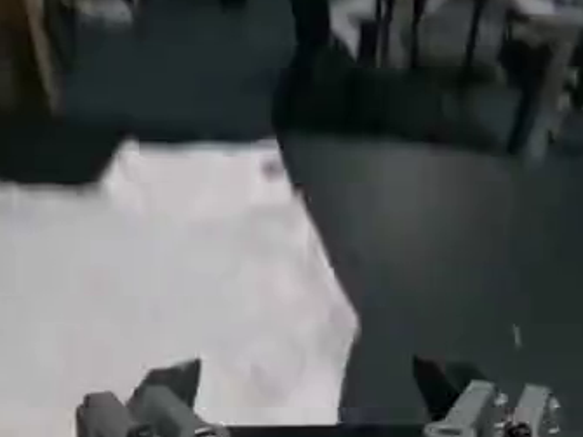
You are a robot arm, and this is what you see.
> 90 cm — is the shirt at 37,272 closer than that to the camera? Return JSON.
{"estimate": true}
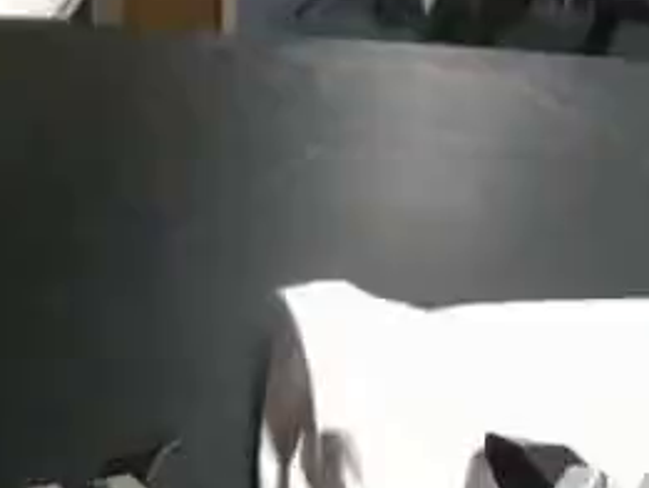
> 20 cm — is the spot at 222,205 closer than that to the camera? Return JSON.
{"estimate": false}
